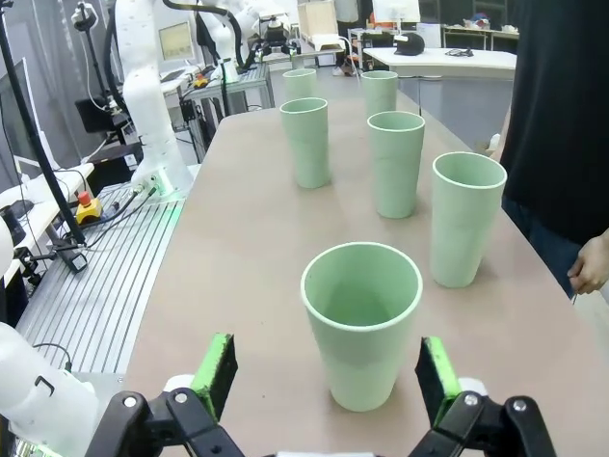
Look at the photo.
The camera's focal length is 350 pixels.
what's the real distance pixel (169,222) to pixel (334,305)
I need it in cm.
75.1 cm

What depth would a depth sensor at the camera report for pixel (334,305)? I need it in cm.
30.3 cm

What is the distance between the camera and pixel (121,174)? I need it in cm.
227.7 cm

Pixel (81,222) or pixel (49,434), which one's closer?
pixel (49,434)

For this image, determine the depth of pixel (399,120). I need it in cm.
52.9 cm

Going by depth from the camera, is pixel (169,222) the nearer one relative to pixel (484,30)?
yes

